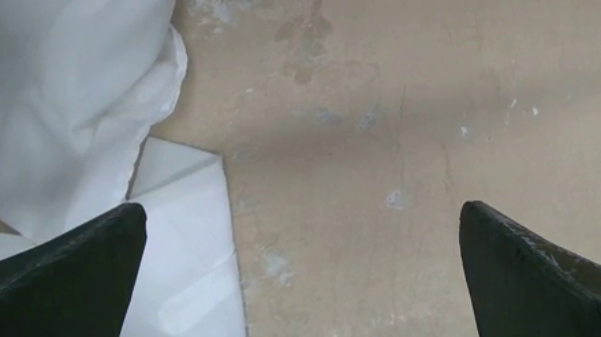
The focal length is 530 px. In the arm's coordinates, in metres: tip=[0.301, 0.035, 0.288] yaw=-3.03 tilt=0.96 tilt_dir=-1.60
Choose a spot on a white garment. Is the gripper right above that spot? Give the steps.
White garment: pixel (25, 0)
Spot straight below the gripper: (251, 196)
Gap right in the picture ≈ -0.154 m
Gap up in the picture ≈ 0.131 m
Picture right, in the arm's axes = (cos(yaw), sin(yaw)) = (cos(-3.03), sin(-3.03)) = (-0.994, -0.111)
Picture up, in the arm's axes = (-sin(yaw), cos(yaw)) = (0.111, -0.994)
Move = gap right × picture right + gap up × picture up = -0.154 × (-0.994, -0.111) + 0.131 × (0.111, -0.994) = (0.168, -0.113) m
New position = tip + move = (0.301, 0.035) + (0.168, -0.113) = (0.469, -0.078) m
Distance to move = √(0.168² + (-0.113)²) = 0.202 m
Lined up (within 0.02 m)? 0.202 ≥ 0.02, so no
